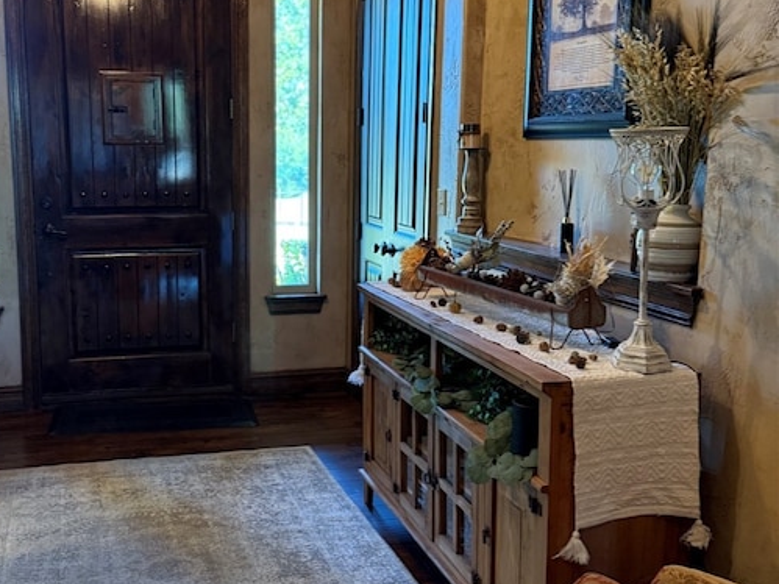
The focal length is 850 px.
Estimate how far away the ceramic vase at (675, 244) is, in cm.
215.6
